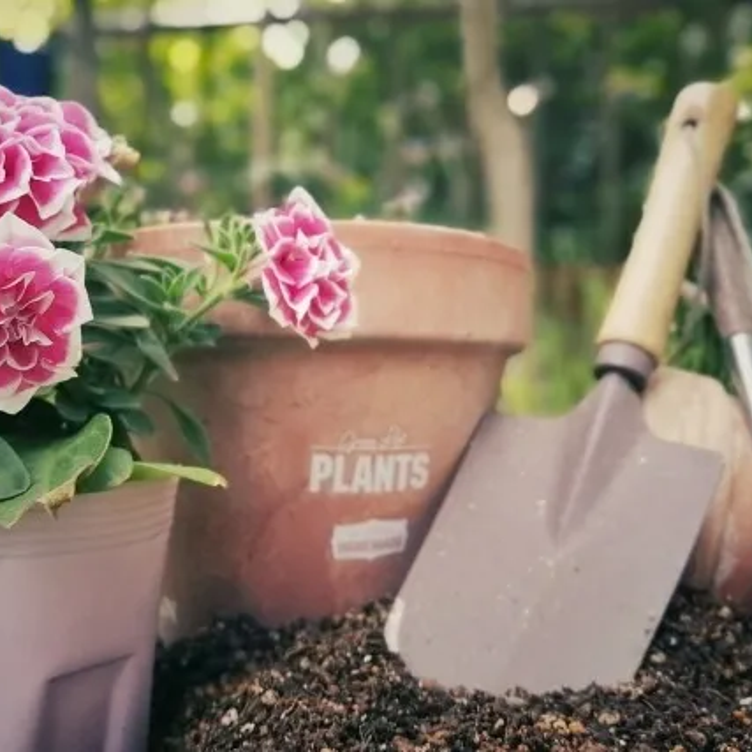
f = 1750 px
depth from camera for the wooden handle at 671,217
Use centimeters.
76.9

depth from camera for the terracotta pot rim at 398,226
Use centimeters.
70.0

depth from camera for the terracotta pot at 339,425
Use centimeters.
70.5

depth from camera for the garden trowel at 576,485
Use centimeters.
72.6

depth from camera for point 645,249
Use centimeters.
76.5

